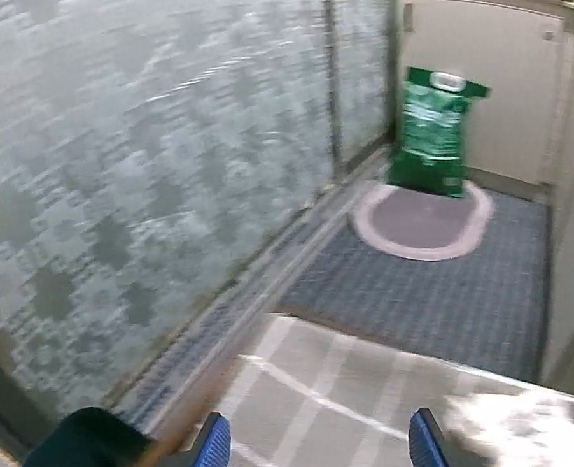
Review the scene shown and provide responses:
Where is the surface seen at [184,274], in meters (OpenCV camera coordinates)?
(-0.173, 0.064, 0.643)

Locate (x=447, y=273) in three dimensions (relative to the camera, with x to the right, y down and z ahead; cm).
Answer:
(39.5, 9.0, 90.9)

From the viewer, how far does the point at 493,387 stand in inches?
5.80

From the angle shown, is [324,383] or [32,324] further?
[32,324]

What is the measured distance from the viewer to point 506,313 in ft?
2.534

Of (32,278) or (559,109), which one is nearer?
(32,278)

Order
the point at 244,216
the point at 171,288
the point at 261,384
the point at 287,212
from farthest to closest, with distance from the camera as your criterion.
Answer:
the point at 287,212, the point at 244,216, the point at 171,288, the point at 261,384

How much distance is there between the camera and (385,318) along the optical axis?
805 millimetres

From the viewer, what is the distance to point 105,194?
47.8cm

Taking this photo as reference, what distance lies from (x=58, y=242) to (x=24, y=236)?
0.050 meters

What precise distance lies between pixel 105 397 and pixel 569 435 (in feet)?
1.952

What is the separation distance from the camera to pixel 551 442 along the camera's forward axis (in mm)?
118

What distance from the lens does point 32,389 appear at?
403 mm

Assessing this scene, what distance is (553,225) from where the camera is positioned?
0.978m

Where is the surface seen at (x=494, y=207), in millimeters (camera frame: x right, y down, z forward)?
(677, -112, 1164)

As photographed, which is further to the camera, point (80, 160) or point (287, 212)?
point (287, 212)

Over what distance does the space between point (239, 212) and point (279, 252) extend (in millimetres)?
176

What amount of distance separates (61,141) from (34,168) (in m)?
0.046

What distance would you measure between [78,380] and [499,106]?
1328 millimetres

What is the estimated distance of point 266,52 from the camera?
685 mm

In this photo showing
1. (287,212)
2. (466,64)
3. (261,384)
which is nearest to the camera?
(261,384)

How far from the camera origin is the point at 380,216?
114.6 cm

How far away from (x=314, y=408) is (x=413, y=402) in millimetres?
46
